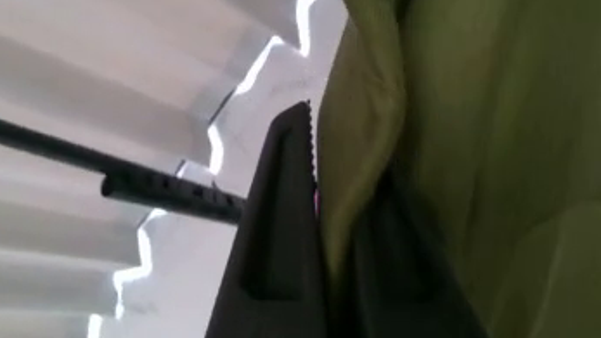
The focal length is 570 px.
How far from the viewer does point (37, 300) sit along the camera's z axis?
4.856 ft

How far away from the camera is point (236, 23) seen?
1.388m

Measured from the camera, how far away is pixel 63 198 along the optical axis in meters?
1.412

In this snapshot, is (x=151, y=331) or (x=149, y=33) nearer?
(x=149, y=33)

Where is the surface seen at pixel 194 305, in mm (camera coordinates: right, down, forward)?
(-276, 354, 1472)

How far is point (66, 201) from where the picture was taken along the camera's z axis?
1.428m

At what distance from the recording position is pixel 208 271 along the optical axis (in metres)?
1.468

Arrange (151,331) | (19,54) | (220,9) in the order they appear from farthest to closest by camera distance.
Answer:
1. (151,331)
2. (220,9)
3. (19,54)

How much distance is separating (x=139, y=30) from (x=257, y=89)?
37.7 cm

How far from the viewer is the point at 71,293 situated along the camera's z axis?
1.550 m

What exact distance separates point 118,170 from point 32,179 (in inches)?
34.37

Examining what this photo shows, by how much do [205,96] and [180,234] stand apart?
39.3 centimetres

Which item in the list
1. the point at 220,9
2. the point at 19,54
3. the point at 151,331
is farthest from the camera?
the point at 151,331

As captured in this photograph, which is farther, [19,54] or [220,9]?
[220,9]

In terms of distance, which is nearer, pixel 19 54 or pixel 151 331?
pixel 19 54

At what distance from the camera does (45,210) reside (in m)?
1.403

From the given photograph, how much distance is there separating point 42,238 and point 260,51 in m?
0.741

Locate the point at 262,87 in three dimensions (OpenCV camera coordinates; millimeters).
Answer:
(-104, -222, 1514)

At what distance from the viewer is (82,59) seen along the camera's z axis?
4.016 feet

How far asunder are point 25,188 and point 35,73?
312 millimetres

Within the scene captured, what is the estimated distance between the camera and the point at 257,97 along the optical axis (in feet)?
4.971

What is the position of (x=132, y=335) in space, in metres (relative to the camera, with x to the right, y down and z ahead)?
(-0.476, 0.469, 1.592)

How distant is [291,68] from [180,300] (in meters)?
0.683
